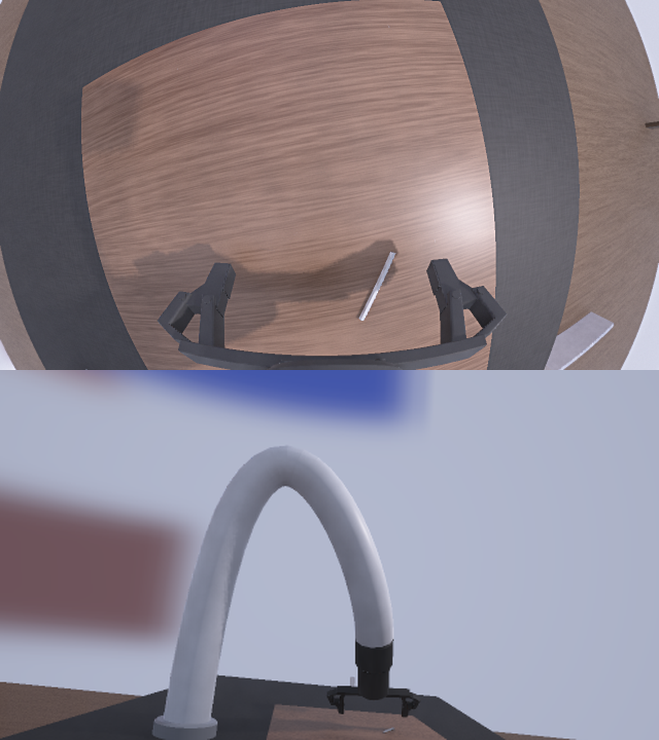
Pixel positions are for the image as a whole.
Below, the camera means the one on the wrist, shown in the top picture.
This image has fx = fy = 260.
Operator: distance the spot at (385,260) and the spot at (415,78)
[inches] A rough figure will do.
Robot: About 5 inches.
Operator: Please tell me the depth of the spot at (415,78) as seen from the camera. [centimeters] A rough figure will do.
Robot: Roughly 15 centimeters from the viewpoint.
